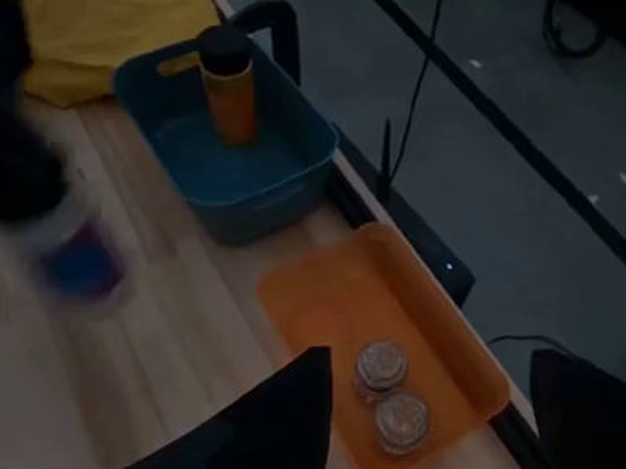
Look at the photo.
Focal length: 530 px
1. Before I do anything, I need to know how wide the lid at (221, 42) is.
Approx. 4.4 cm
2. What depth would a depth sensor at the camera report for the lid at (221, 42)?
Approx. 47.4 cm
